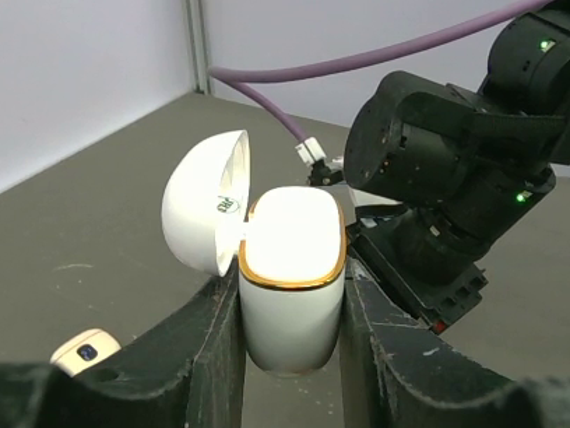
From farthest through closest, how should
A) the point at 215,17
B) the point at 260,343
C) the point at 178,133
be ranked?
the point at 215,17, the point at 178,133, the point at 260,343

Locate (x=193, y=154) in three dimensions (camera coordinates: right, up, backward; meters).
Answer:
(-0.022, 0.014, -0.133)

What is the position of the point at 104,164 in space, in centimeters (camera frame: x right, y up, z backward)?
(-25.4, 7.0, -76.6)

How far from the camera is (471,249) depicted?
1.159 ft

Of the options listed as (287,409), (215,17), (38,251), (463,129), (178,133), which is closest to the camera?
(463,129)

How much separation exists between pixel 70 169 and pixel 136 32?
0.265 m

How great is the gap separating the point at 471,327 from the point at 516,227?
0.579 ft

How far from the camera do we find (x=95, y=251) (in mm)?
600

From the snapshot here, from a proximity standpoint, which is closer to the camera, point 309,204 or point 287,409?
point 309,204

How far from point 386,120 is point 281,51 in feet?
2.140

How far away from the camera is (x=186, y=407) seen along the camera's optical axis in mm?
65

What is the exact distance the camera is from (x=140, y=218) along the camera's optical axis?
2.126 feet

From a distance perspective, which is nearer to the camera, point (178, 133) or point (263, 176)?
point (263, 176)

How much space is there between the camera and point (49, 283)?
557 mm

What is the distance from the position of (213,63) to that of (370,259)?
70.6 centimetres

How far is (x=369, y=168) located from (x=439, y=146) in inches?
1.56

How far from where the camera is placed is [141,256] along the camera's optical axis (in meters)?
0.588

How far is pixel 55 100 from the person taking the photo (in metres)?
0.776

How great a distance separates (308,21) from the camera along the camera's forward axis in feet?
2.791

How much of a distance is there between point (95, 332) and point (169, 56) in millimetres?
609

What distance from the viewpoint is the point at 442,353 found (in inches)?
3.39

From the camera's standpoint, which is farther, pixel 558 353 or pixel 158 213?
pixel 158 213

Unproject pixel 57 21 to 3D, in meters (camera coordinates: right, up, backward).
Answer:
(-0.313, 0.265, -0.744)
